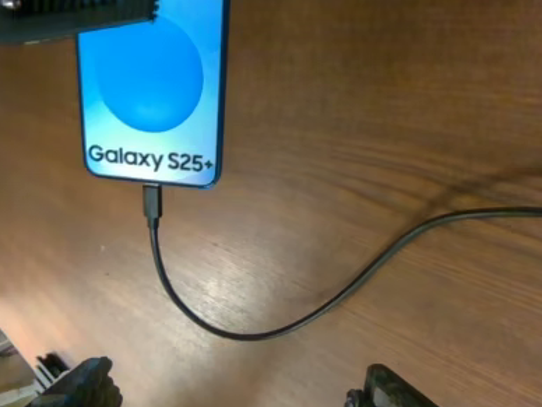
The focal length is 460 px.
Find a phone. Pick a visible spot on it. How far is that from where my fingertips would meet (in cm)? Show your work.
Where the fingertips would meet: at (238, 383), depth ≈ 9.5 cm
Phone: at (151, 63), depth ≈ 21.8 cm
Forward = object depth - fingertip depth = 21.8 - 9.5 = 12.3 cm
Right of the fingertips ≈ -4.2 cm
Down from the fingertips ≈ -10.9 cm
Total distance = √(forward² + right² + down²) = √(12.3² + (-4.2)² + (-10.9)²) = 17.0 cm
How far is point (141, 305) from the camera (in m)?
0.457
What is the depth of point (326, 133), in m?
0.293
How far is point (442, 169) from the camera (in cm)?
24.3
